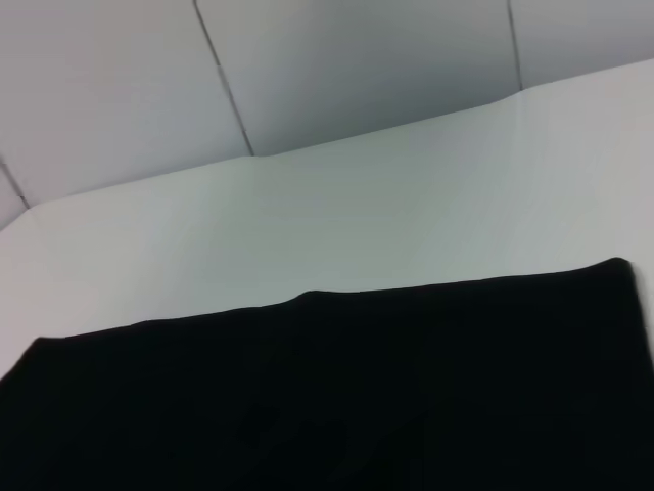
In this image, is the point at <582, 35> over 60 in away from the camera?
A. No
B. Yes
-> A. No
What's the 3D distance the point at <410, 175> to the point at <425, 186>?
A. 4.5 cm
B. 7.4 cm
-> A. 4.5 cm
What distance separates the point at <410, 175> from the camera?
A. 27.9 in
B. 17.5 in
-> A. 27.9 in
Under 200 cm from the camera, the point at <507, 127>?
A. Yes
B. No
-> A. Yes
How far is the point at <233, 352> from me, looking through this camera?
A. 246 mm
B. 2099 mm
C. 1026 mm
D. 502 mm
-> D. 502 mm
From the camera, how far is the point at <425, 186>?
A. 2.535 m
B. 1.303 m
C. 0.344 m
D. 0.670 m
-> D. 0.670 m
